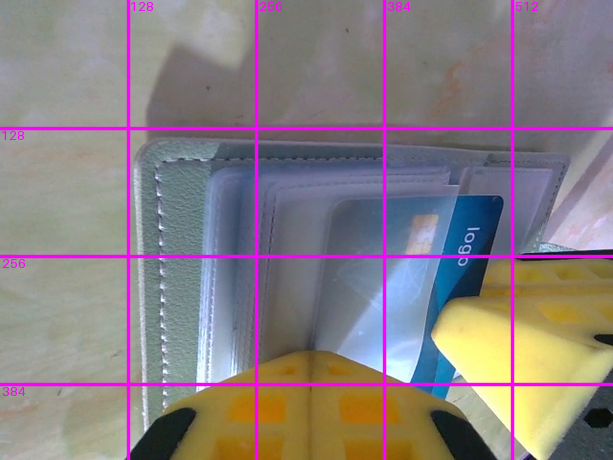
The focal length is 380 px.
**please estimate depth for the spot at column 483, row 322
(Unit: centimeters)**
about 10 cm

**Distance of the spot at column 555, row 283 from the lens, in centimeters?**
about 11 cm

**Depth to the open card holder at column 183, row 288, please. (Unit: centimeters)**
about 7 cm

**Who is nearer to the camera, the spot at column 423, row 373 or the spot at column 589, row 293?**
the spot at column 589, row 293

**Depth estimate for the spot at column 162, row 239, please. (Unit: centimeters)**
about 7 cm

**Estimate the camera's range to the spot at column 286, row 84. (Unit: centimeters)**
about 8 cm

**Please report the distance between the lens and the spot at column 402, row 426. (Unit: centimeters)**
about 6 cm

